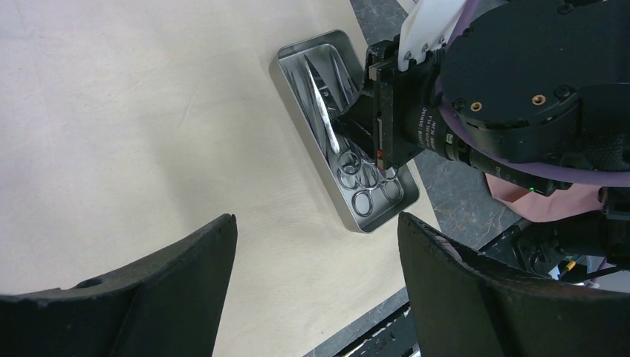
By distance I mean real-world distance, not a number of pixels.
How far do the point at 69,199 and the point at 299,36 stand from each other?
0.26m

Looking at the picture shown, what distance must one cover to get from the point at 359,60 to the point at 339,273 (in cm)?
23.0

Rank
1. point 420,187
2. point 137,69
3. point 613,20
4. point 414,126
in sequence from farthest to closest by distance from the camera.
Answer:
point 420,187
point 137,69
point 414,126
point 613,20

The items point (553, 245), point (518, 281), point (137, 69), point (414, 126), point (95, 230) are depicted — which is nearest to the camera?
point (518, 281)

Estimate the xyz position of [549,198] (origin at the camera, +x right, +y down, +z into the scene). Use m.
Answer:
(0.314, 0.026, 0.437)

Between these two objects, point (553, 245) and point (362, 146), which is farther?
point (553, 245)

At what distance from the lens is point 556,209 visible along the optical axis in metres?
0.45

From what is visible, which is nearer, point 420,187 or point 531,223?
point 420,187

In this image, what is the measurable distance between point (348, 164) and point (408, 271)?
22.5 centimetres

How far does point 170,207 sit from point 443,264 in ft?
0.81

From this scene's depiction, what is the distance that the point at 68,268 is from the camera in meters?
0.24

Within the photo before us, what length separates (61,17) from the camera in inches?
10.09

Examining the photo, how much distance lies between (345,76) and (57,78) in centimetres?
26.0

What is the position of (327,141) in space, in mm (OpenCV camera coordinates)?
(7, -40, 341)

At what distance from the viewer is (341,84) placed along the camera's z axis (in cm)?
35.4

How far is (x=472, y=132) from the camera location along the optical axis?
0.15 metres

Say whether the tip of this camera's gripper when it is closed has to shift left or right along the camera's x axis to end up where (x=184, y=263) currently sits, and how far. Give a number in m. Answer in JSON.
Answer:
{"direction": "left", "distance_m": 0.036}

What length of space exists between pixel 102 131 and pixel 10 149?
59 millimetres

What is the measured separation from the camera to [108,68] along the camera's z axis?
0.27 metres

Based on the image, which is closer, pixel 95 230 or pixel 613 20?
pixel 613 20

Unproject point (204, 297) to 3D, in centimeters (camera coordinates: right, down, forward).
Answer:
(-3.8, 3.9, 10.5)

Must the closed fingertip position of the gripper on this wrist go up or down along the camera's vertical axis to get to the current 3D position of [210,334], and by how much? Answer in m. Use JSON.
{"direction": "down", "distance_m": 0.035}

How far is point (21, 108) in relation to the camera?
0.24 m

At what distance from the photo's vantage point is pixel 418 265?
11.6cm

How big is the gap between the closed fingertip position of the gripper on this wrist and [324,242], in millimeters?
187

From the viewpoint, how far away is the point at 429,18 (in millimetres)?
201

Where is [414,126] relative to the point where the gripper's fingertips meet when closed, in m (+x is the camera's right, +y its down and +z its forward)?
(0.070, -0.057, 0.082)
